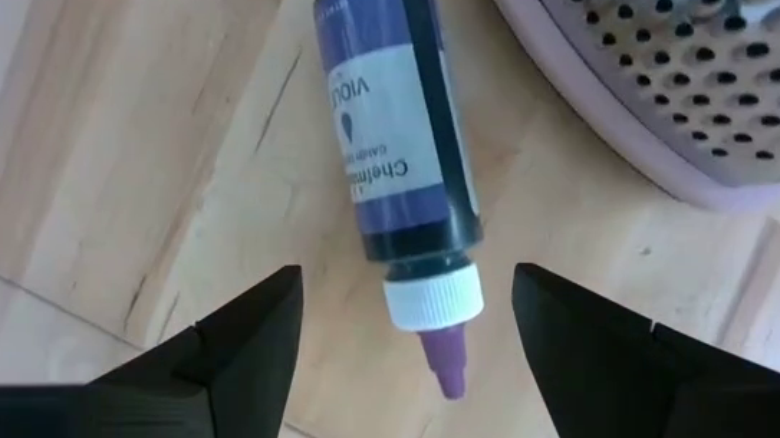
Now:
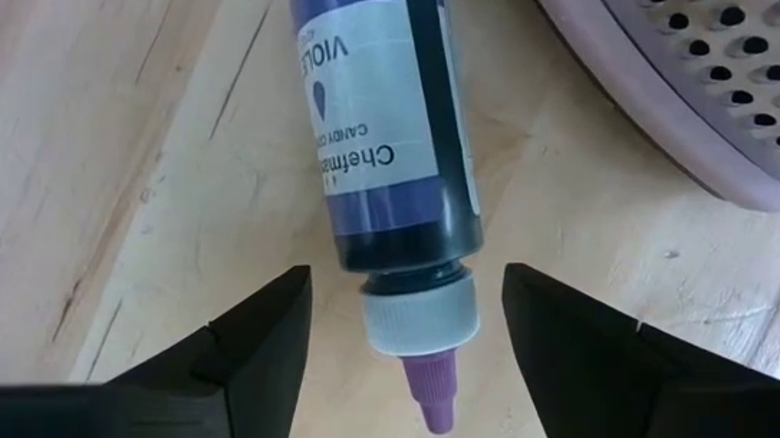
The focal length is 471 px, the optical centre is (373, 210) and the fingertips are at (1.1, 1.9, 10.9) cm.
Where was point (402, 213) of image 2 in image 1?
[416, 214]
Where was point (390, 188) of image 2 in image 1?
[405, 195]
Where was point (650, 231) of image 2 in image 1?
[625, 232]
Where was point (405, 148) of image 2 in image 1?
[416, 162]
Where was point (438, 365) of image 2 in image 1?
[450, 339]
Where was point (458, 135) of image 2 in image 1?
[459, 151]
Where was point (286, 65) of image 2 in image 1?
[316, 98]
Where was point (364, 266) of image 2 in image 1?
[385, 258]
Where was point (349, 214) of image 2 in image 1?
[373, 217]
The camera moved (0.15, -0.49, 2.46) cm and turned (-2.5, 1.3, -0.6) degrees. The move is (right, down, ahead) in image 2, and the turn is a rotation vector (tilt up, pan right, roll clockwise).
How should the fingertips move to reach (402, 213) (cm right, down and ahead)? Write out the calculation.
In image 1: (416, 214)
Lens distortion: small
With the camera's turn undone = (416, 214) rotated by (2.5, -1.3, 0.6) degrees = (405, 194)
Parallax in y = 194 - 213 = -19 px
Pixels from centre = 194 - 210 = -16 px
Depth = (focal length * move down - pixels from centre * move ahead) / parallax = (471 * (-0.49) - (-16) * 2.46) / (-19) = (-230.79 - (-39.36)) / (-19) = -191.43 / (-19) = 10.1 cm
Right of the camera = (x - centre x) * depth / focal length = (402 - 373) * 10.1 / 471 = 0.6 cm
Down from the camera = (y - centre y) * depth / focal length = (213 - 210) * 10.1 / 471 = 0.1 cm
From the fingertips = (right, down, depth) - fingertips = (0.6, 0.1, 10.1) - (1.1, 1.9, 10.9) = (-0.5, -1.8, -0.8) cm
Between the fingers? no
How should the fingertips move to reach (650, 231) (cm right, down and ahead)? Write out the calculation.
In image 1: (625, 232)
Lens distortion: small
With the camera's turn undone = (625, 232) rotated by (2.5, -1.3, 0.6) degrees = (611, 214)
Parallax in x = 611 - 650 = -39 px
Pixels from centre = 611 - 373 = 238 px
Depth = (focal length * move right - pixels from centre * move ahead) / parallax = (471 * 0.15 - 238 * 2.46) / (-39) = (70.65 - 585.48) / (-39) = -514.83 / (-39) = 13.2 cm
Right of the camera = (x - centre x) * depth / focal length = (650 - 373) * 13.2 / 471 = 7.8 cm
Down from the camera = (y - centre y) * depth / focal length = (231 - 210) * 13.2 / 471 = 0.6 cm
From the fingertips = (right, down, depth) - fingertips = (7.8, 0.6, 13.2) - (1.1, 1.9, 10.9) = (6.7, -1.3, 2.3) cm
Between the fingers? no
